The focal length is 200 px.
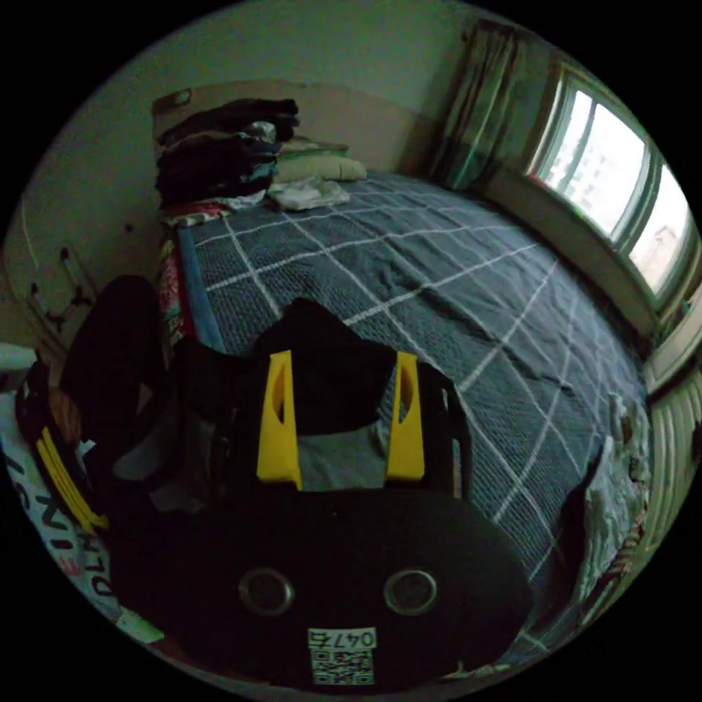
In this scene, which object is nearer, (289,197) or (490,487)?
(490,487)

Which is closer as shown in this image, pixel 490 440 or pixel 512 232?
pixel 490 440

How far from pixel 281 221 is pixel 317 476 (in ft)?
2.589

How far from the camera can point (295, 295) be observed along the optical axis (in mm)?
445

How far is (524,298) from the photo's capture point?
2.153 feet

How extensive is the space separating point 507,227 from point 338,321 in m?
1.845

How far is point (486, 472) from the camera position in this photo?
0.312 m

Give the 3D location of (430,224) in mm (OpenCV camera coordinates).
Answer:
(367, -627, 821)

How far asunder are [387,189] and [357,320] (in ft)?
3.914

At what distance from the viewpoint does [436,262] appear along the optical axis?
62.5cm

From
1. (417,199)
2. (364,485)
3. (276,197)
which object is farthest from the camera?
(417,199)

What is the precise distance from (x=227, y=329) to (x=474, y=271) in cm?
81.3

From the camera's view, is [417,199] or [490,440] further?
[417,199]

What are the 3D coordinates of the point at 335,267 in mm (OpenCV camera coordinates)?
(-49, -238, 521)

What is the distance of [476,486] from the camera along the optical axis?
0.287 m

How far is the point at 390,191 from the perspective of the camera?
1047 millimetres

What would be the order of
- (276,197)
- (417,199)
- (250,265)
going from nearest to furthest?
1. (250,265)
2. (276,197)
3. (417,199)

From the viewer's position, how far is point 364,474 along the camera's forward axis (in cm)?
28.1

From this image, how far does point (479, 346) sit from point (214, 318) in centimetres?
62.5

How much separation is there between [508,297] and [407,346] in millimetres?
549

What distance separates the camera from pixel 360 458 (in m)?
0.294

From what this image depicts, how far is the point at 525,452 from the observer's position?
0.337 m

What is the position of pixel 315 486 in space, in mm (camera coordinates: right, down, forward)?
(-56, 192, 262)
